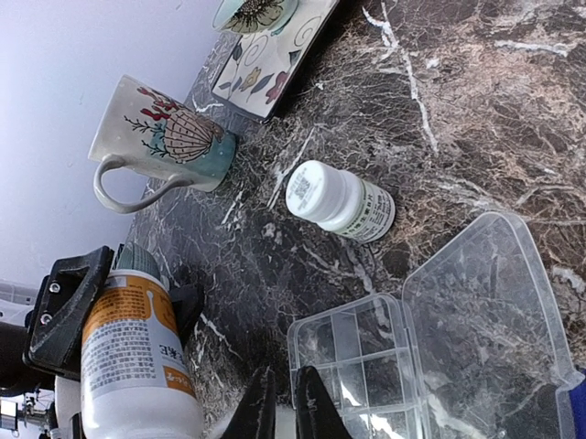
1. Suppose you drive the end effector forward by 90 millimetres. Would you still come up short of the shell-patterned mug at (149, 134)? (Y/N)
Y.
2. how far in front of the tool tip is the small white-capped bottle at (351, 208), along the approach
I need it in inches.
2.4
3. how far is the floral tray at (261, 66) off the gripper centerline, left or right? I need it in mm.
left 27
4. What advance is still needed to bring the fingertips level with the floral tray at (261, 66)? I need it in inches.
11.7
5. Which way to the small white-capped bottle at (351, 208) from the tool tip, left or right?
right
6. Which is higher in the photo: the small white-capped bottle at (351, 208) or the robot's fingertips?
The small white-capped bottle at (351, 208).
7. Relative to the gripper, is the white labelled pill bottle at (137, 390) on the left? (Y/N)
Y.
